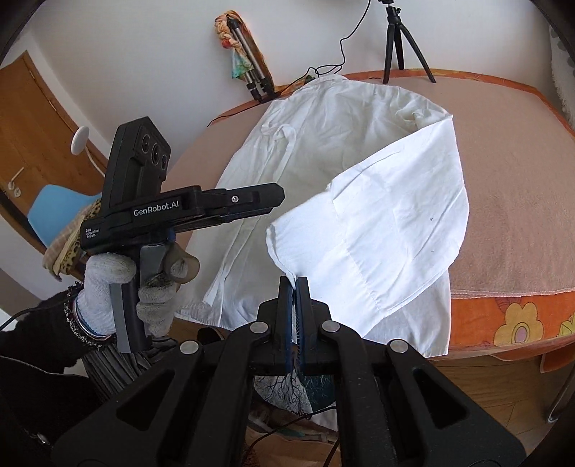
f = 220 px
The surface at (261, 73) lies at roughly 54.1 cm from the camera.
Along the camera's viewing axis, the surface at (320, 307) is 9.3 cm out.
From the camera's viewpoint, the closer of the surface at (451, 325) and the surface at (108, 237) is the surface at (108, 237).
